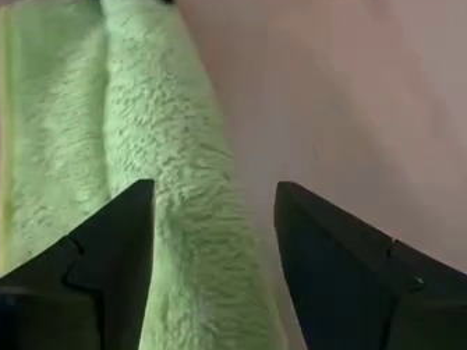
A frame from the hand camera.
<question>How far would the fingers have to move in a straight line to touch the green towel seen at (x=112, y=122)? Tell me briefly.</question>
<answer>About 55 mm from the green towel seen at (x=112, y=122).</answer>
